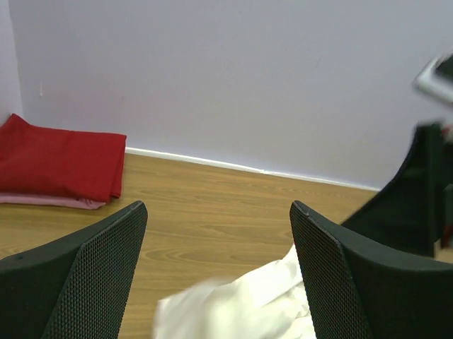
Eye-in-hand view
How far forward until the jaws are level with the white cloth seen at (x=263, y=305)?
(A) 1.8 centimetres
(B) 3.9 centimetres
B
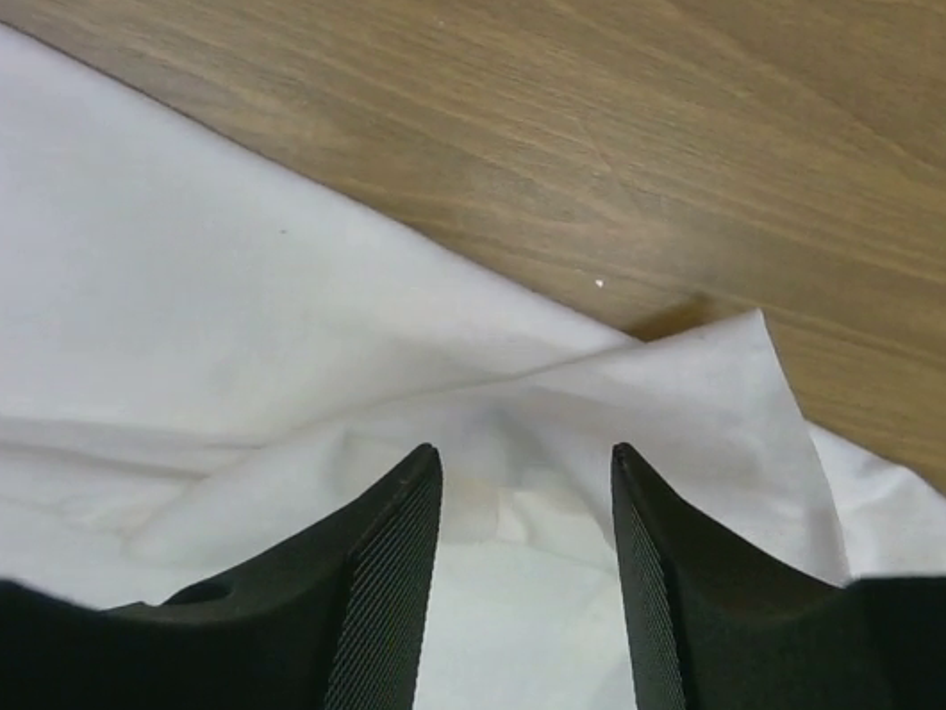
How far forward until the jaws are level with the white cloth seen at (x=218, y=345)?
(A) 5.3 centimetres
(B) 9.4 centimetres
A
